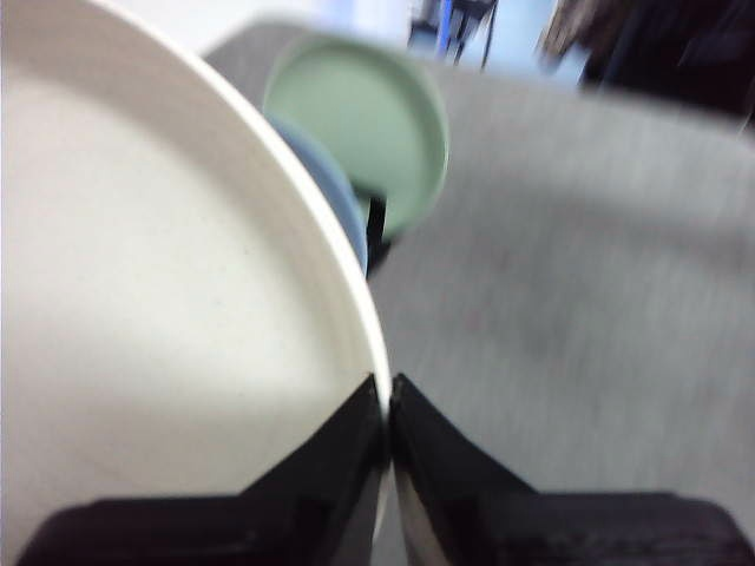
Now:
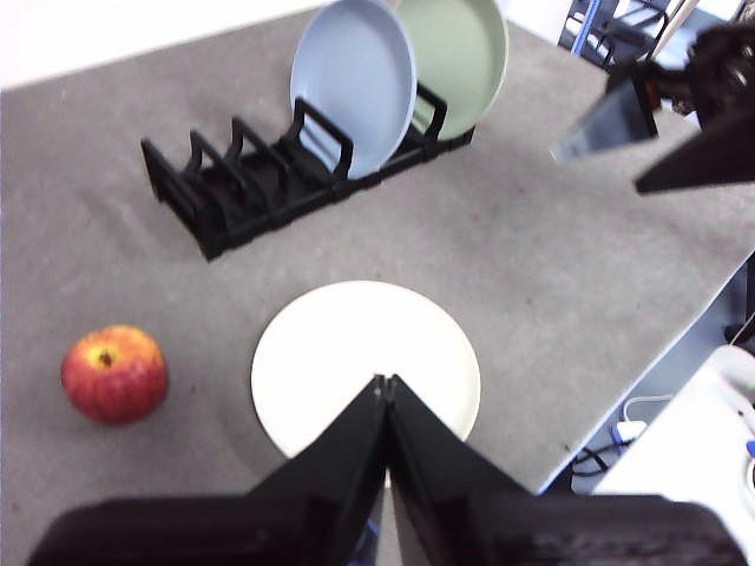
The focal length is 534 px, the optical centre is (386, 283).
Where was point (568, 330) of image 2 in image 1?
[652, 447]
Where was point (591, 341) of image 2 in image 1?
[684, 449]
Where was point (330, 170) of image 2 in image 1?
hidden
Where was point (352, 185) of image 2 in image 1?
hidden
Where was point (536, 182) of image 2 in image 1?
[511, 244]
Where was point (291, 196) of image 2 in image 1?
hidden
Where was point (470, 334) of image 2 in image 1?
hidden
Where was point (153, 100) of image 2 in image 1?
out of view
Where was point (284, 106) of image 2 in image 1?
hidden
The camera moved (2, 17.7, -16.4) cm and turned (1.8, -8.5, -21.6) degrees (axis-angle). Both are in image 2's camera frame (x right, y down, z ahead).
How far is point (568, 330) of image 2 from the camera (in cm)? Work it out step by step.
Match in image 1: (652, 447)
Lens distortion: small
Without the rotation = (652, 447) rotated by (-1.8, 8.5, 21.6) degrees = (668, 590)
Parallax in y = 590 - 330 = 260 px
Pixels from centre = 590 - 283 = 307 px
Depth = (focal length × move down - pixels from centre × move ahead) / parallax = (534 × 17.7 - 307 × (-16.4)) / 260 = (9451.8 - (-5034.8)) / 260 = 14486.6 / 260 = 55.7 cm
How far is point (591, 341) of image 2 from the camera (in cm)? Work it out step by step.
Match in image 1: (684, 449)
Lens distortion: small
Without the rotation = (684, 449) rotated by (-1.8, 8.5, 21.6) degrees = (703, 608)
Parallax in y = 608 - 341 = 267 px
Pixels from centre = 608 - 283 = 325 px
Depth = (focal length × move down - pixels from centre × move ahead) / parallax = (534 × 17.7 - 325 × (-16.4)) / 267 = (9451.8 - (-5330)) / 267 = 14781.8 / 267 = 55.4 cm
